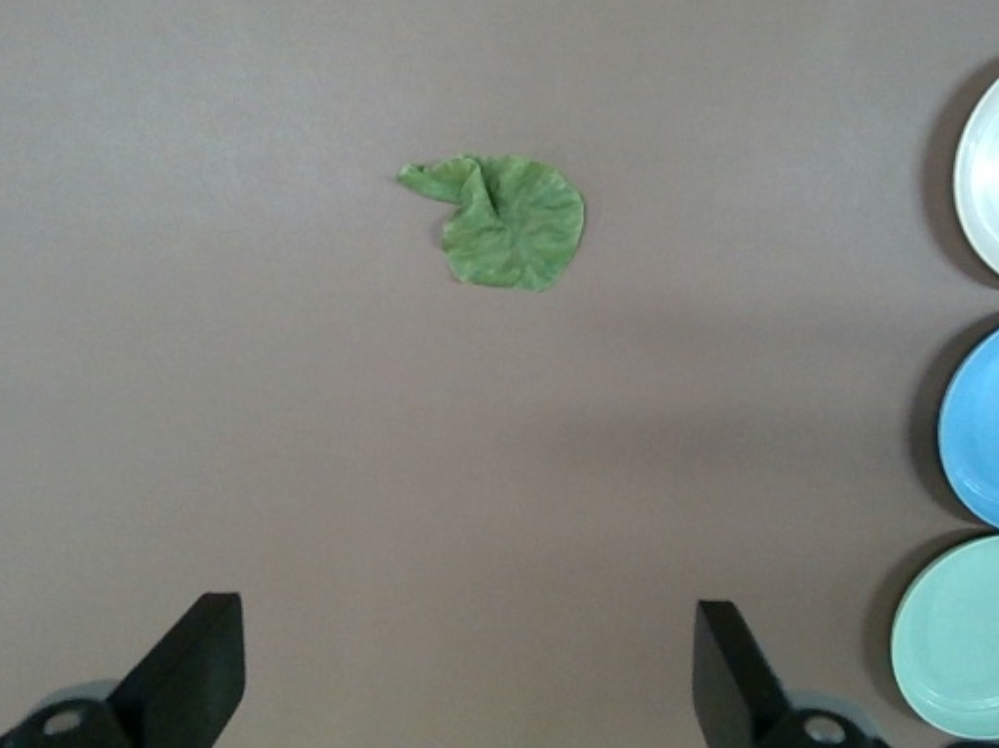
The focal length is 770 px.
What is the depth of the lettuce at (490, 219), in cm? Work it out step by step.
Real span: about 10.1 cm
Edge pixels: (488, 286), (493, 157)
Span in the image = sqrt((493 - 488)^2 + (286 - 157)^2) = 129 px
Depth = focal length * real span / span in the image = 770 * 10.1 / 129 = 60.3 cm
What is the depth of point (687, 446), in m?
0.652
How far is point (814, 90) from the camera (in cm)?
60.7
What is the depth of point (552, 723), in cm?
69.0
